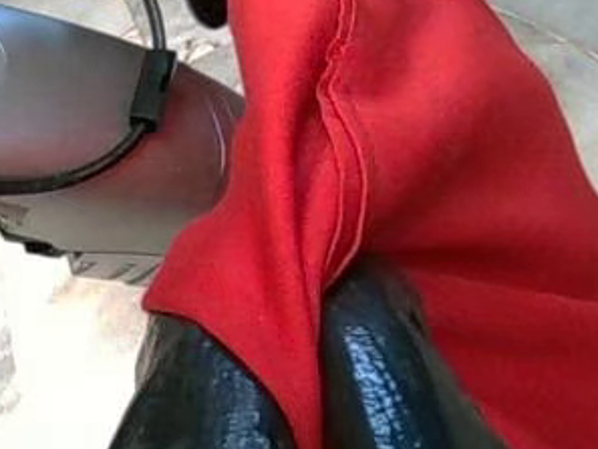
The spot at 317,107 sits 8.8 cm from the camera.
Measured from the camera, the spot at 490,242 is 11.7 cm away.
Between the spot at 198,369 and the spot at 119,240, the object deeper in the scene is the spot at 119,240.
